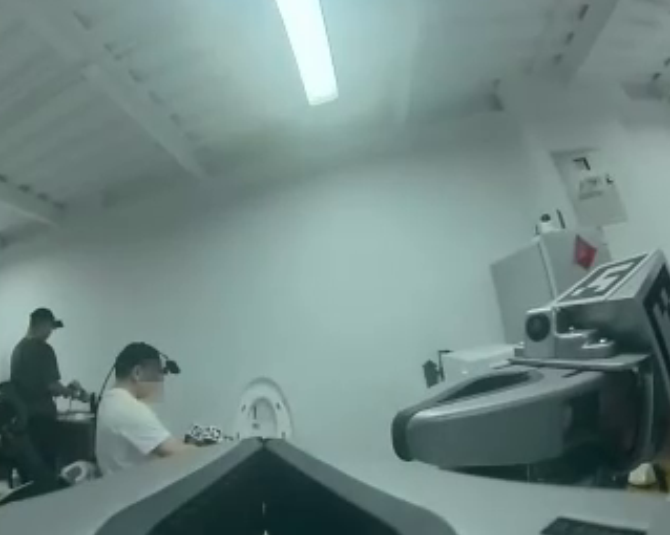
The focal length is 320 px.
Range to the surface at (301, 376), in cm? 215.0 cm
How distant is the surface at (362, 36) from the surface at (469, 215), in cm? 142.2 cm
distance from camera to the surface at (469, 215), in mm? 2322 mm
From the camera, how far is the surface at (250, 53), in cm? 173.4 cm
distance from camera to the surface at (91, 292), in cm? 240.4 cm
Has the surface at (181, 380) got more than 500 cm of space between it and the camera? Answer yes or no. No
